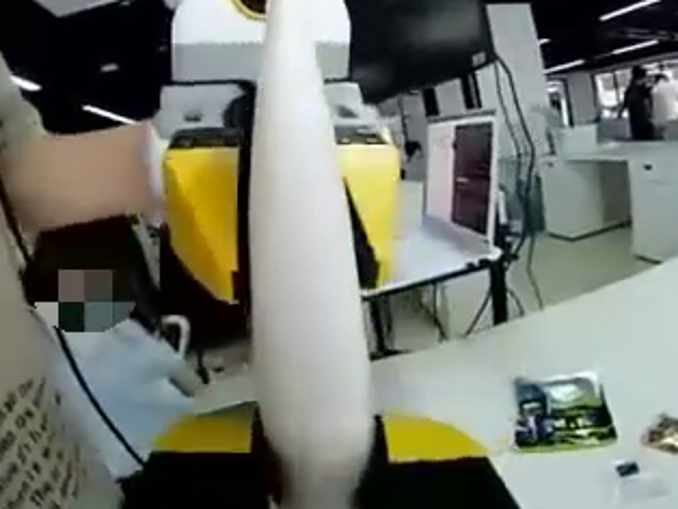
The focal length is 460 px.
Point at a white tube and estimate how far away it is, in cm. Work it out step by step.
Pixel: (312, 361)
Edge pixels: (251, 299), (359, 292)
Apparent size = √((359 - 251)² + (299 - 292)²) = 108 px
Actual size ≈ 2.1 cm
Depth = focal length · actual size / apparent size = 460 · 2.1 / 108 = 8.9 cm
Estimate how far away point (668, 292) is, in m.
0.677
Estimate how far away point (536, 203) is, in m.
3.987
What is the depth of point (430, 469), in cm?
7.9
